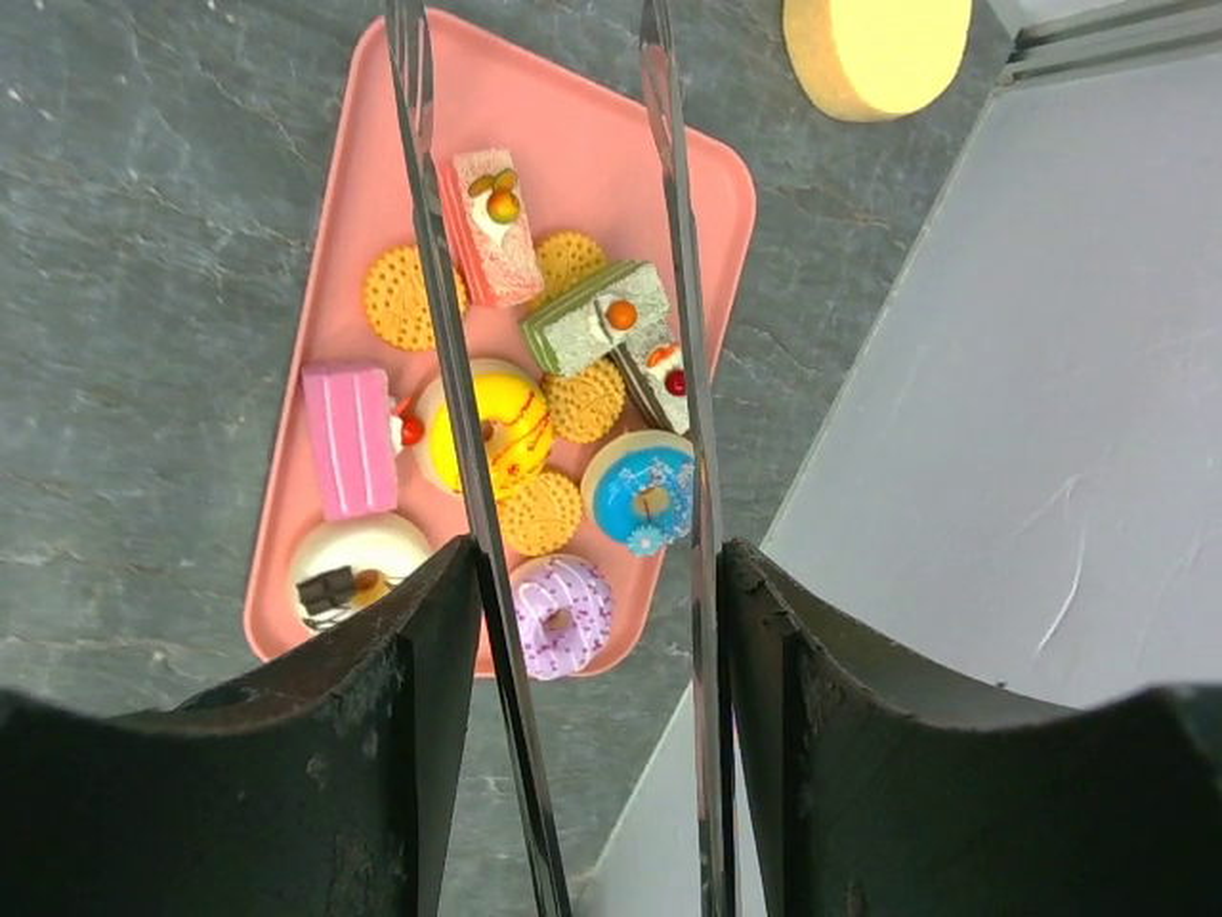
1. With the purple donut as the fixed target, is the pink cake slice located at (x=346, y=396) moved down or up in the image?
Down.
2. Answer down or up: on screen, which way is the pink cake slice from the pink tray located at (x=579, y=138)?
Down.
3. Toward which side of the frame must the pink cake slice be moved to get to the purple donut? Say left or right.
Right.
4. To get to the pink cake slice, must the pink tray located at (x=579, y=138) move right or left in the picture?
Left.
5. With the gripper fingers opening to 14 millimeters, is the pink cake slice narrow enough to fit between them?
No.
